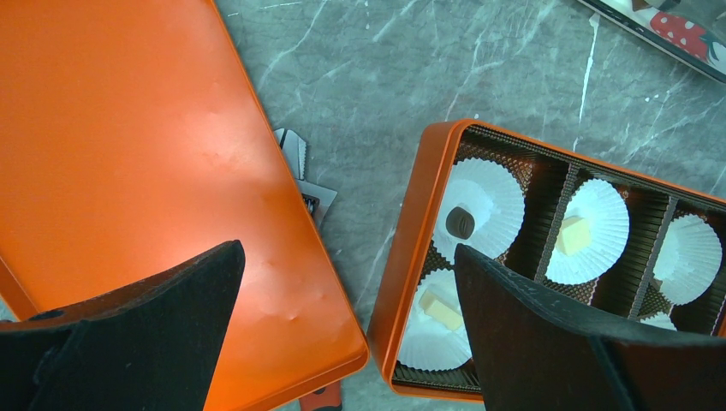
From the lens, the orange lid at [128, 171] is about 0.249 m away.
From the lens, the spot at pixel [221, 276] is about 0.126 m away.
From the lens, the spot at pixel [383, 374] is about 0.261 m away.
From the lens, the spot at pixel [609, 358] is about 0.056 m away.
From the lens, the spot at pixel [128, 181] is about 0.249 m away.
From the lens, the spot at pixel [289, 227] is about 0.273 m away.
